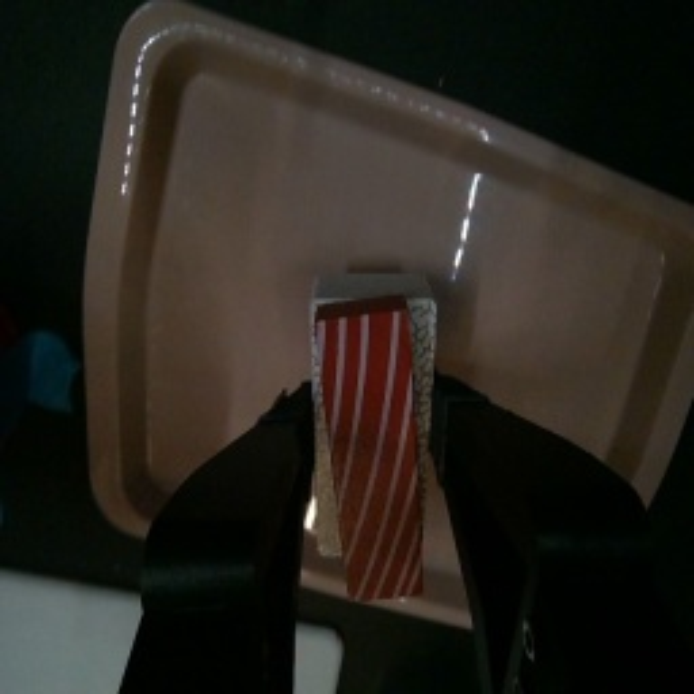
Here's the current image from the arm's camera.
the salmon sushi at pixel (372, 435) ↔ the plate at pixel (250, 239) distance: 7.4 cm.
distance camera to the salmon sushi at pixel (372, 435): 12.2 cm.
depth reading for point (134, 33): 13.6 cm.
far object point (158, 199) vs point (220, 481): Point (158, 199).
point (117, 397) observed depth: 16.7 cm.
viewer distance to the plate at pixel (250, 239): 15.8 cm.
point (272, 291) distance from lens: 16.1 cm.
